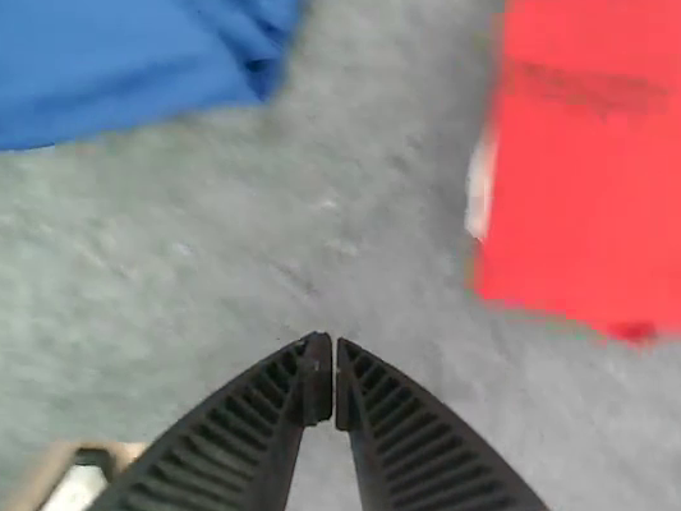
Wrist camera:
**Question:** is the spot at pixel 652,79 more distant from the lens than the spot at pixel 5,391
Yes or no?
**Answer:** No.

**Question:** is the spot at pixel 547,230 more distant from the lens than the spot at pixel 201,312
Yes or no?
**Answer:** No.

**Question:** is the spot at pixel 397,404 more distant from the lens than the spot at pixel 19,146
Yes or no?
**Answer:** No.

**Question:** Please tell me the depth of the spot at pixel 380,203 as seen from the camera.
**Answer:** 247 millimetres.

**Question:** need distance the spot at pixel 652,79 to the spot at pixel 547,230
**Answer:** 70 millimetres.

